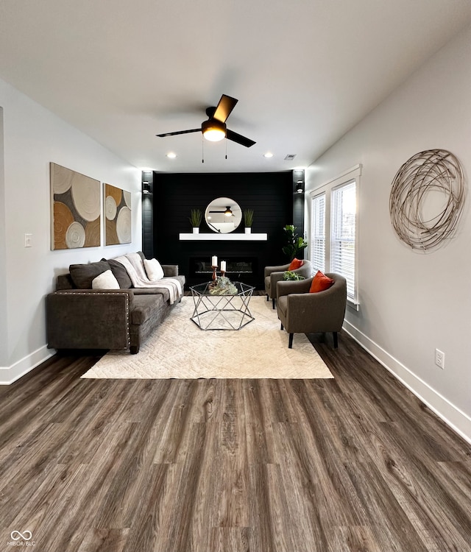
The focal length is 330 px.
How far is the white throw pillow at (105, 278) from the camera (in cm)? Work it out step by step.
Edges: (91, 284), (119, 284)
True span ≈ 30.9 cm
Apparent span = 119 − 91 = 28 px
Distance from the camera = focal length × true span ÷ apparent span = 330 × 30.9 ÷ 28 = 364.2 cm
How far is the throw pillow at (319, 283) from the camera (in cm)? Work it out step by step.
Edges: (323, 273), (309, 293)
True span ≈ 28.0 cm
Apparent span = √((323 − 309)² + (293 − 273)²) = 24 px
Distance from the camera = focal length × true span ÷ apparent span = 330 × 28.0 ÷ 24 = 385.0 cm
